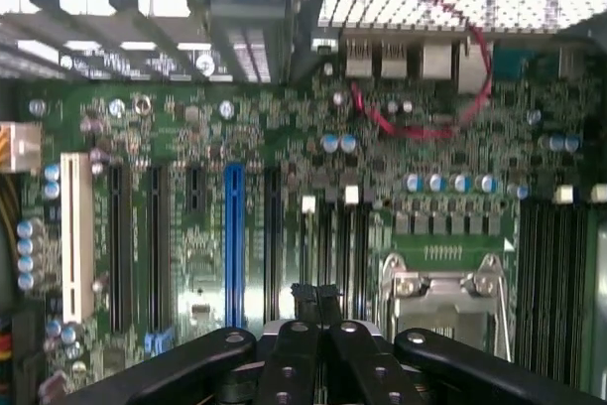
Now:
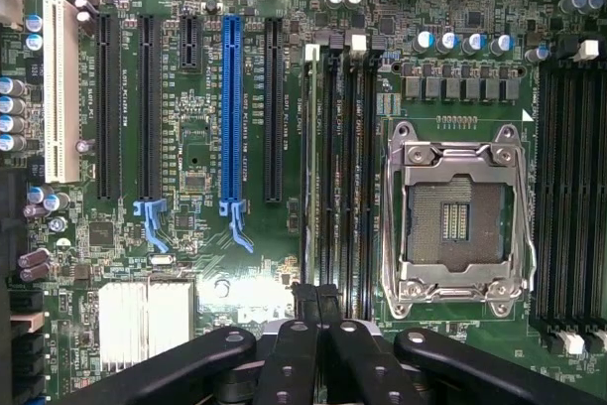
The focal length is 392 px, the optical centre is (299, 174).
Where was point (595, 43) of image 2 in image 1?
[570, 188]
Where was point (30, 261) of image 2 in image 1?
[48, 388]
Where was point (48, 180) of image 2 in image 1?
[65, 319]
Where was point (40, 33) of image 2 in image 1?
[57, 182]
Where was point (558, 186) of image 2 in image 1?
[537, 310]
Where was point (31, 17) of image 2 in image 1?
[49, 167]
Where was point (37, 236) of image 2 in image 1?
[54, 362]
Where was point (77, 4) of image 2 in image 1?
[92, 158]
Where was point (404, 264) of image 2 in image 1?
hidden
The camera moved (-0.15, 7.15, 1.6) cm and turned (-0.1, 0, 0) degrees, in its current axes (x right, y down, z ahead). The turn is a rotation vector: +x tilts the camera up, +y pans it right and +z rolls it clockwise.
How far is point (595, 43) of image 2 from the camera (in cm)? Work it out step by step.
Same point in image 1: (570, 188)
Lens distortion: small
Without the rotation = (570, 188) rotated by (0.1, 0, 0) degrees = (570, 187)
Shift in y = 187 - 43 = 144 px
Pixels from centre = 187 - 174 = 13 px
Depth = (focal length × move down - pixels from centre × move ahead) / shift = (392 × 7.15 - 13 × 1.6) / 144 = (2802.8 - 20.8) / 144 = 2782 / 144 = 19.3 cm
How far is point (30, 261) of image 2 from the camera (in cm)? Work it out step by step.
Same point in image 1: (48, 388)
Lens distortion: small
Without the rotation = (48, 388) rotated by (0.1, 0, 0) degrees = (48, 387)
Shift in y = 387 - 261 = 126 px
Pixels from centre = 387 - 174 = 213 px
Depth = (focal length × move down - pixels from centre × move ahead) / shift = (392 × 7.15 - 213 × 1.6) / 126 = (2802.8 - 340.8) / 126 = 2462 / 126 = 19.5 cm
